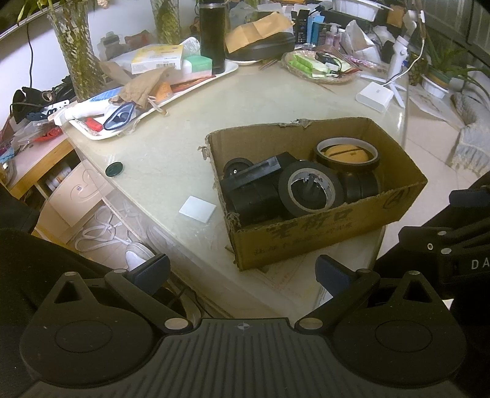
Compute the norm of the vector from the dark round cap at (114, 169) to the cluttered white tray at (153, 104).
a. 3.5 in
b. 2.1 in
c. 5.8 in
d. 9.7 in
c. 5.8 in

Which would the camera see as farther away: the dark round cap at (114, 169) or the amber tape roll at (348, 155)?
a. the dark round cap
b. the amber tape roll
a. the dark round cap

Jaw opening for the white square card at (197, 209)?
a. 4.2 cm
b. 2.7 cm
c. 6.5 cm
b. 2.7 cm

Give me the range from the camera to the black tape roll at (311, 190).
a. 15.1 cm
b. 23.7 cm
b. 23.7 cm

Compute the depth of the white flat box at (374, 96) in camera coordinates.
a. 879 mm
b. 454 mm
b. 454 mm

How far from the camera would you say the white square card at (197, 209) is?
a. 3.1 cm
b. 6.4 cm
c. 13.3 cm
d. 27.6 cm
d. 27.6 cm

